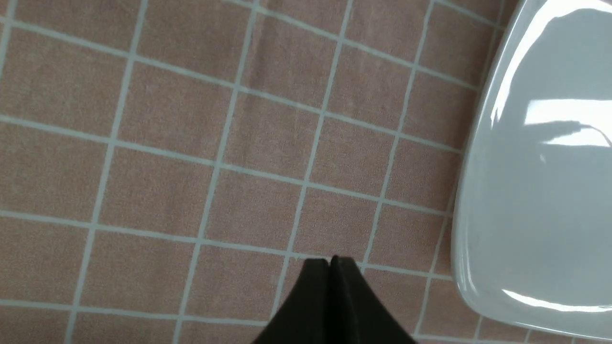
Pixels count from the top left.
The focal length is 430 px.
| straight-line distance the plate near x=536, y=191 to the point at x=316, y=118 | 0.156 meters |
| the plate near x=536, y=191/the point at x=316, y=118 closer to camera | The point at x=316, y=118 |
| the point at x=300, y=101 z distance from camera | 0.222 meters |
| the point at x=577, y=24 depth (from camera) | 0.272 meters |
